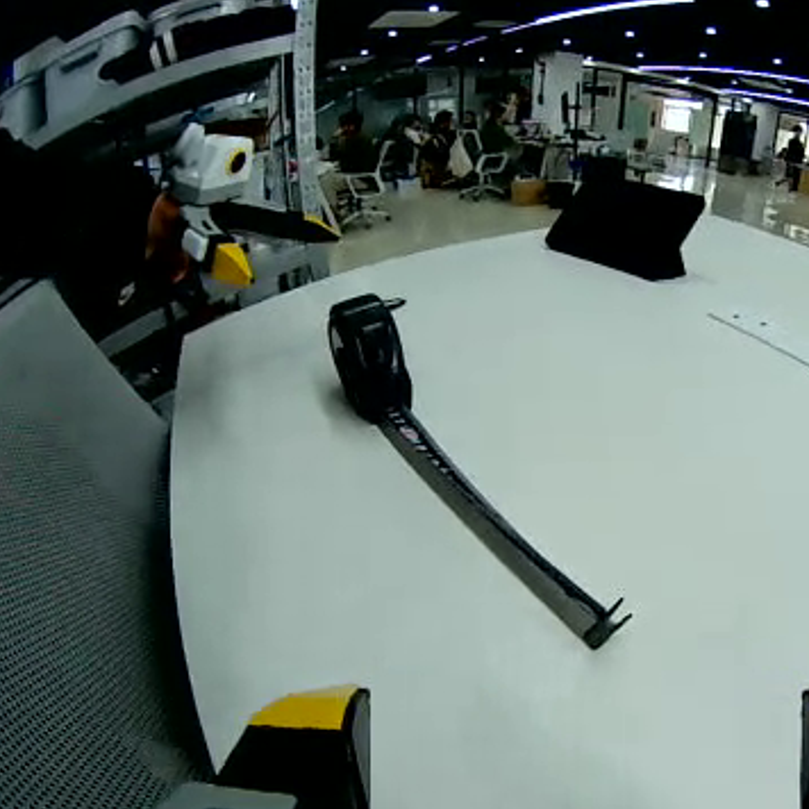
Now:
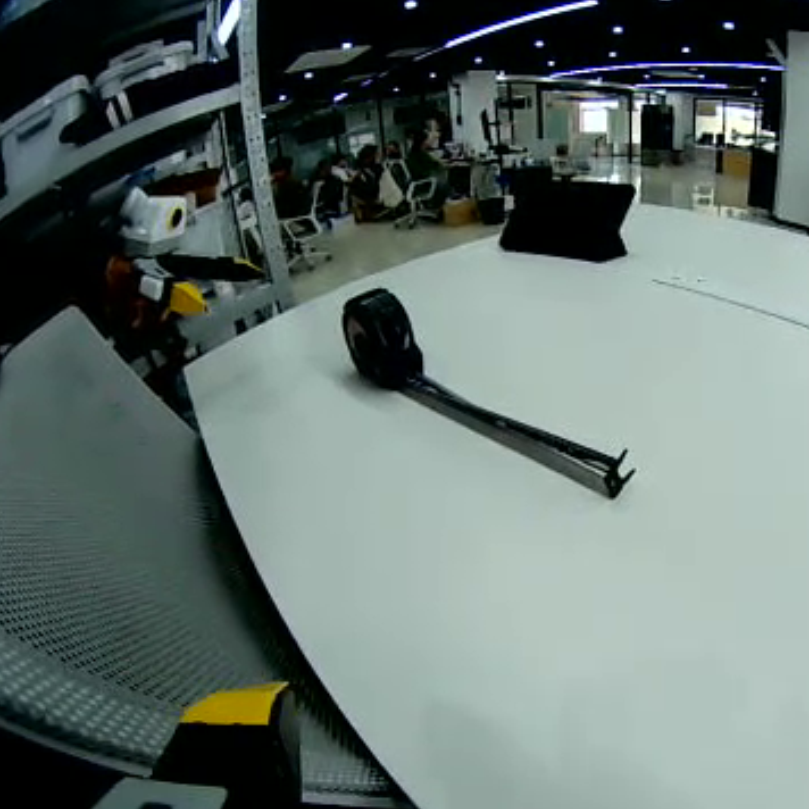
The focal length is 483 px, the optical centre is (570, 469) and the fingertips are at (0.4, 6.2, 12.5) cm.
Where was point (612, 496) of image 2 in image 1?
[595, 646]
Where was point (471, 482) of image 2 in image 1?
[428, 586]
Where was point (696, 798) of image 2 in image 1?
out of view
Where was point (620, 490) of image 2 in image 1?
[606, 640]
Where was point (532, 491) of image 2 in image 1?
[502, 617]
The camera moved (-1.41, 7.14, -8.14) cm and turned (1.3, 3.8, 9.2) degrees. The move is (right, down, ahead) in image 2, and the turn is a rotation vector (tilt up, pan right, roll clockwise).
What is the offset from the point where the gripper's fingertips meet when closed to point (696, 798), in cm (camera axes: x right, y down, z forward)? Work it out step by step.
Same point in image 1: out of view, so can't triangulate
Depth by eye ≈ 16.2 cm
Right of the camera ≈ 5.3 cm
Down from the camera ≈ 13.7 cm
Offset = (right, down, depth) - fingertips = (5.3, 13.7, 16.2) - (0.4, 6.2, 12.5) = (4.9, 7.5, 3.7) cm
Between the fingers? no
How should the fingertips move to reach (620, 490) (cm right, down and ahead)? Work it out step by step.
Same point in image 1: (606, 640)
Lens distortion: small
Corrected for the turn = (606, 640) rotated by (-1.3, -3.8, -9.2) degrees = (602, 646)
Shift in y = 646 - 490 = 156 px
Pixels from centre = 646 - 469 = 177 px
Depth = (focal length · move down - pixels from centre · move ahead) / shift = (483 · 7.14 - 177 · (-8.14)) / 156 = (3448.62 - (-1440.78)) / 156 = 4889.4 / 156 = 31.3 cm
Right of the camera = (x - centre x) · depth / focal length = (620 - 570) · 31.3 / 483 = 3.2 cm
Down from the camera = (y - centre y) · depth / focal length = (490 - 469) · 31.3 / 483 = 1.4 cm
Offset = (right, down, depth) - fingertips = (3.2, 1.4, 31.3) - (0.4, 6.2, 12.5) = (2.8, -4.8, 18.8) cm
Between the fingers? no
